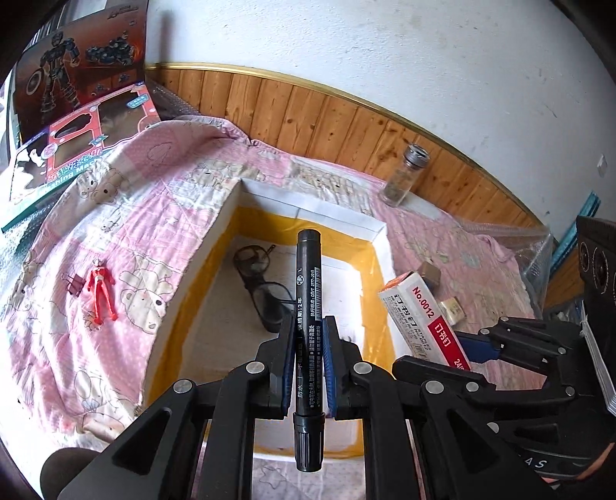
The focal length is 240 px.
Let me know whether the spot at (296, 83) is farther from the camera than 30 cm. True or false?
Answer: true
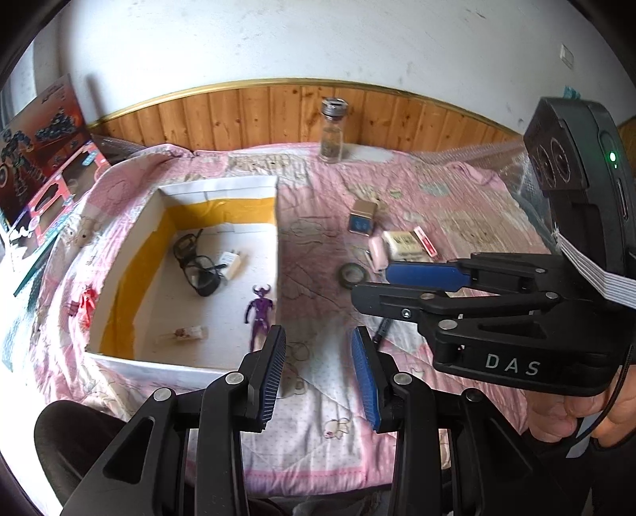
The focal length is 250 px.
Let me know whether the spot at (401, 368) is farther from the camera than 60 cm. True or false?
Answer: false
